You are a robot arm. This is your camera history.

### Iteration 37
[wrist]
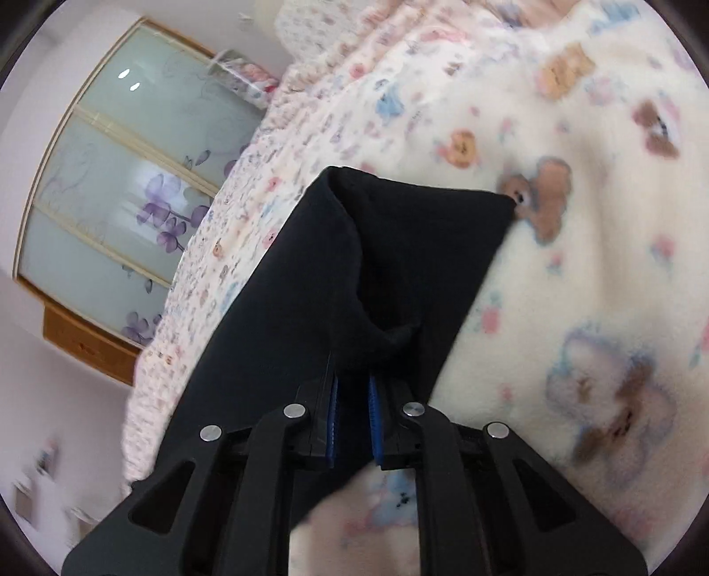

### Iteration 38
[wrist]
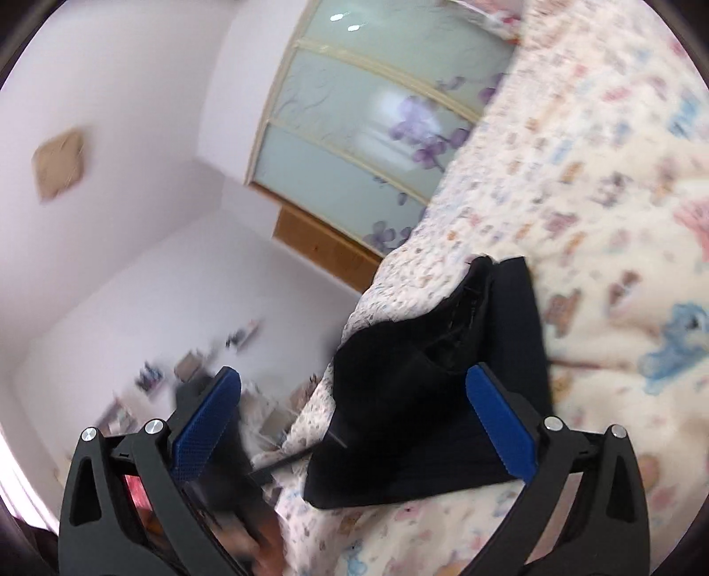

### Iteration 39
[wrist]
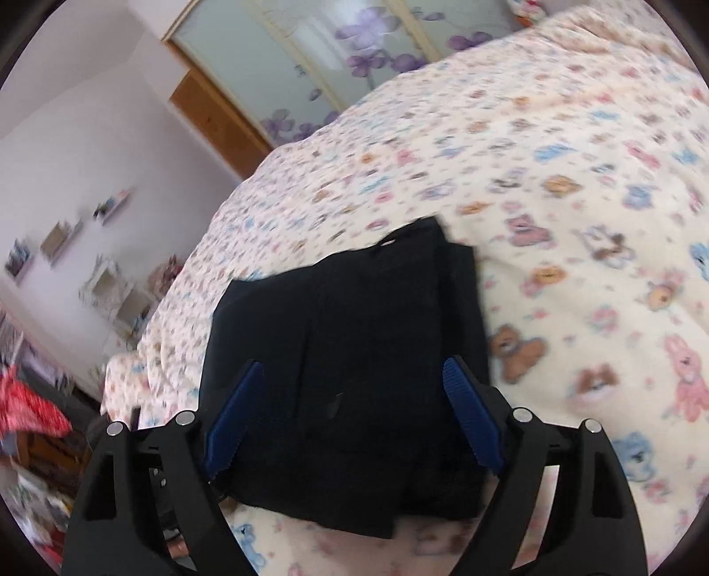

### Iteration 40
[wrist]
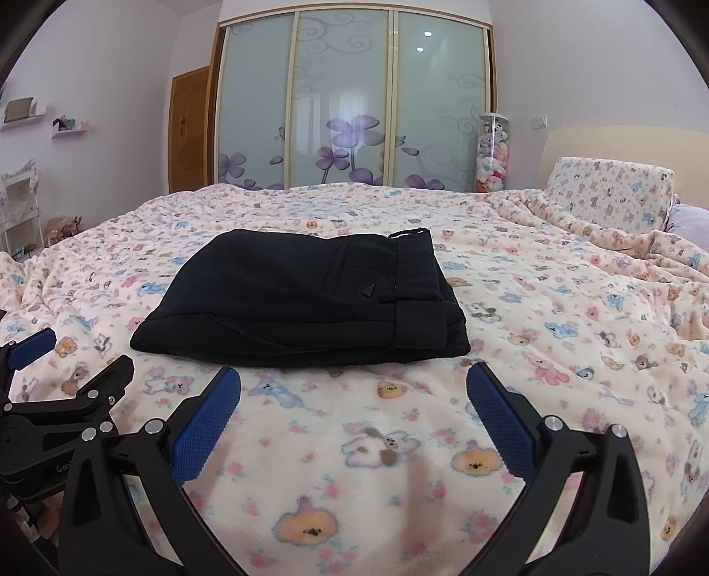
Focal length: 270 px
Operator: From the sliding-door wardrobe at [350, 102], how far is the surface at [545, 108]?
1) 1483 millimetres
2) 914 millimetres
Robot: 1
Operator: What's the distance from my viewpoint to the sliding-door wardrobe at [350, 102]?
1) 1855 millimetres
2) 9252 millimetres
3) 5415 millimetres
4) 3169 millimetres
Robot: 1
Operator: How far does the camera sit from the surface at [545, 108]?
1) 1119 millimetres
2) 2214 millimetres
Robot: 1
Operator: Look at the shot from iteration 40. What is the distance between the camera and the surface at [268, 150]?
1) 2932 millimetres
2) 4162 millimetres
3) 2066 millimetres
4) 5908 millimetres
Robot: 3
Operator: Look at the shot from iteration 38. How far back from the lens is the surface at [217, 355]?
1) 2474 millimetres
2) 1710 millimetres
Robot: 1
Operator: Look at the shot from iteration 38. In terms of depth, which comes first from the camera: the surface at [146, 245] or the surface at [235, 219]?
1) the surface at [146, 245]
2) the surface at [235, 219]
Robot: 1
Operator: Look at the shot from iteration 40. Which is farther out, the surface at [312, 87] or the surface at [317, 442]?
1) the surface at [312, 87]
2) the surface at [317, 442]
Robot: 1
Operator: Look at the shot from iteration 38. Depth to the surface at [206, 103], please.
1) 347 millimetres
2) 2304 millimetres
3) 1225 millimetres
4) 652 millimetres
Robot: 2
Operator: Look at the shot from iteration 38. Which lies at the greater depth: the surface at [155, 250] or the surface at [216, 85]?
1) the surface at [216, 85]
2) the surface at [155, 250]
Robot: 2
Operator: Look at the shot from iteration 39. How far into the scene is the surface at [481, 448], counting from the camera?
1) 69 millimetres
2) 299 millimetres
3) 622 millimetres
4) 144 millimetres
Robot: 1
